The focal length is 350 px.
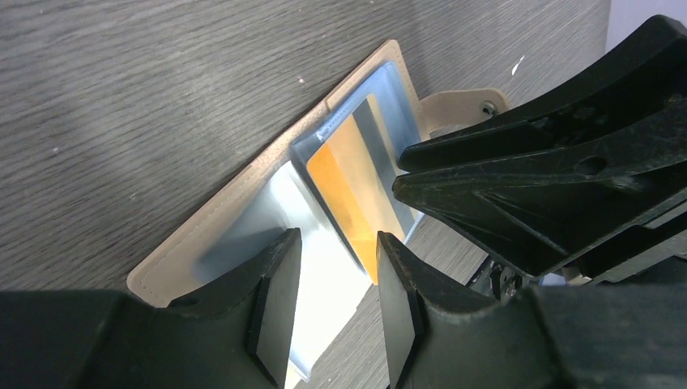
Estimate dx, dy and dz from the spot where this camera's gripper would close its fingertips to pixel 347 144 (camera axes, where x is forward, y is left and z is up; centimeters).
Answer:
(0.9, -0.5, 4.1)

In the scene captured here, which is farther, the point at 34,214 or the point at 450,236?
the point at 450,236

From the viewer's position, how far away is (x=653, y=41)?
0.432ft

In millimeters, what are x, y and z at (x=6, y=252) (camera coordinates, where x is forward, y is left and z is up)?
(93, 90, -15)

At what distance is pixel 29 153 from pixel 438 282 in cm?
11.3

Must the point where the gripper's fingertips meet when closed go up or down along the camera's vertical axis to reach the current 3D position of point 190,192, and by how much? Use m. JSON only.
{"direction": "up", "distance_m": 0.019}

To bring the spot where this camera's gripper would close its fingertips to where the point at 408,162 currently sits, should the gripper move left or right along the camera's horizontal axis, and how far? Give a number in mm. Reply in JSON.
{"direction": "right", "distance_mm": 38}

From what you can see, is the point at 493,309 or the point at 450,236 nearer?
the point at 493,309

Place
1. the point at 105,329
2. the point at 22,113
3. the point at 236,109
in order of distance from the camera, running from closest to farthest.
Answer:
the point at 105,329
the point at 22,113
the point at 236,109

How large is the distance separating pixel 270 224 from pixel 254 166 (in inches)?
1.02

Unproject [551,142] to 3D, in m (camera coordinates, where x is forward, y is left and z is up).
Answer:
(0.159, -0.095, 0.024)

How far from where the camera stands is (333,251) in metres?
0.17

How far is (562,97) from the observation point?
0.15 m

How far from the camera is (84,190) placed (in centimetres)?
10.2

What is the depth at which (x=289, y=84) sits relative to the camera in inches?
5.61

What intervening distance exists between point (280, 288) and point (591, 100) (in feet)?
0.47

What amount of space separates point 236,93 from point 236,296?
7.9 centimetres

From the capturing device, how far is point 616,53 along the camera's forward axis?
0.470 ft

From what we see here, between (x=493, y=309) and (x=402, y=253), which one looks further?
(x=402, y=253)

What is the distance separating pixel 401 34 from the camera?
0.18 meters

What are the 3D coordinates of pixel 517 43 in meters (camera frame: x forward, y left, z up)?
(0.279, -0.140, 0.122)

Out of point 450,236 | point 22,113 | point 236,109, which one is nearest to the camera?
point 22,113

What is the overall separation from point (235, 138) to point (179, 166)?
0.89 inches

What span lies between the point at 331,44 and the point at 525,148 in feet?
0.33

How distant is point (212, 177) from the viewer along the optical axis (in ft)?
0.42

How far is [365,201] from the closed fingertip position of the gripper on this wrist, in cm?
3.3

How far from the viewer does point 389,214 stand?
7.55 inches
